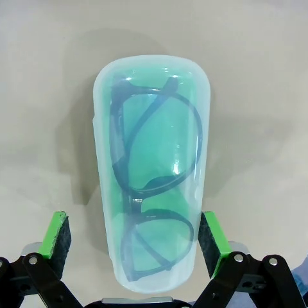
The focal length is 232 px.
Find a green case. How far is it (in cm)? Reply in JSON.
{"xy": [150, 163], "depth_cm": 11.4}
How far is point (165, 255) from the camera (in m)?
0.133
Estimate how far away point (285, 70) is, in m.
0.138
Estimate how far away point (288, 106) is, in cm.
14.8
